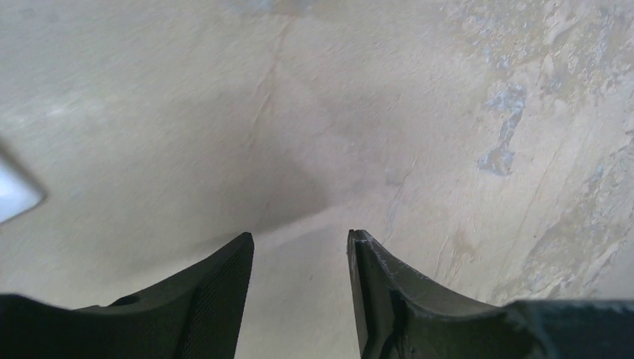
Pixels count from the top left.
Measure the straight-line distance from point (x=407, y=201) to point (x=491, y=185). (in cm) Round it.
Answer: Looks like 7 centimetres.
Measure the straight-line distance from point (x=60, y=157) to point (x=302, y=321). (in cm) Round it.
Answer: Looks like 14 centimetres.
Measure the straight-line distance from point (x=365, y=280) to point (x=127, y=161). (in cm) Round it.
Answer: Looks like 10 centimetres.
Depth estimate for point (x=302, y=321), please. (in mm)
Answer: It's about 189 millimetres away.
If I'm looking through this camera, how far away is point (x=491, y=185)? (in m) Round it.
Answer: Point (x=491, y=185) sits about 0.21 metres away.
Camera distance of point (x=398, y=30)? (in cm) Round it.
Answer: 15 centimetres or so.
